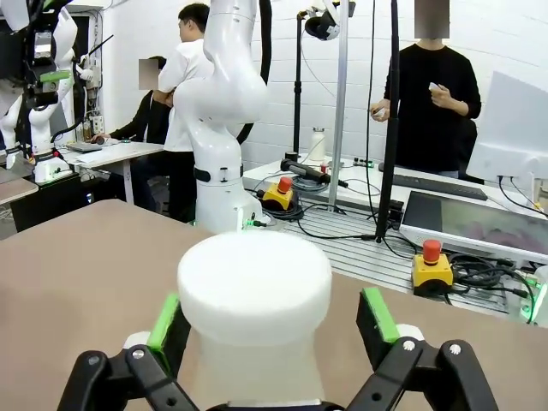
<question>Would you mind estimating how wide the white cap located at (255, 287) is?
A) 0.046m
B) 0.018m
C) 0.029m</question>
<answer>A</answer>
